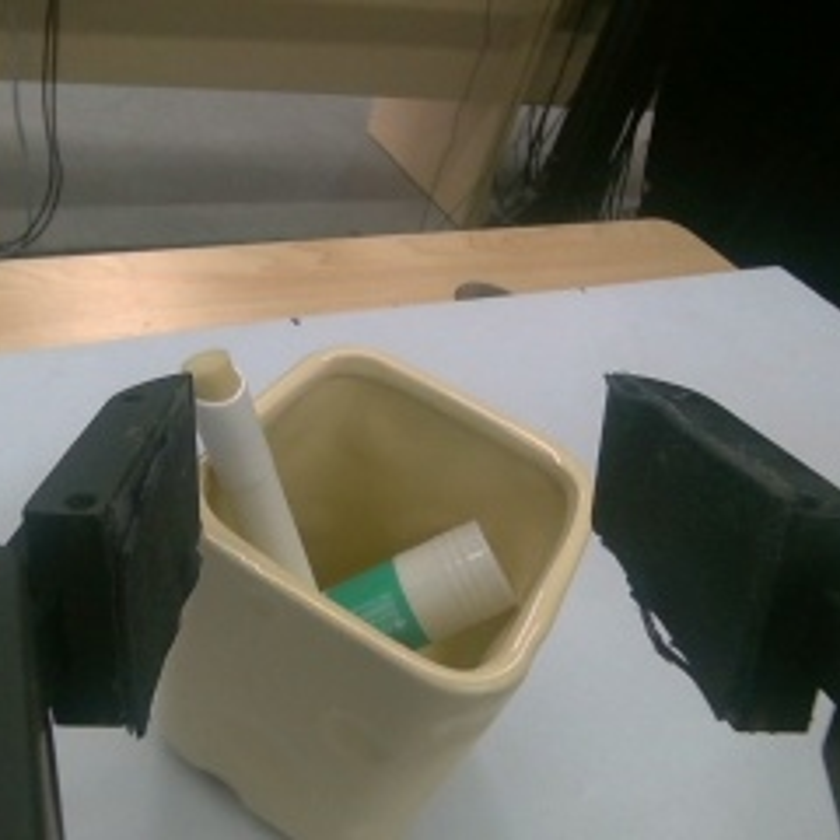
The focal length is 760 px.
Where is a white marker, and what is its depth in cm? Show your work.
Pixel: (232, 432)
Endpoints: (222, 482), (274, 463)
Apparent span = √((274 − 222)² + (482 − 463)²) = 55 px
Actual span ≈ 1.2 cm
Distance = focal length × actual span / apparent span = 760 × 1.2 / 55 = 16.6 cm
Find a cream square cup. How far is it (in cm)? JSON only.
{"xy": [334, 719], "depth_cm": 16.1}
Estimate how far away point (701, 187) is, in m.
1.26
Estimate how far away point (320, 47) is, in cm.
146.2
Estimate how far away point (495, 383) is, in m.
0.40
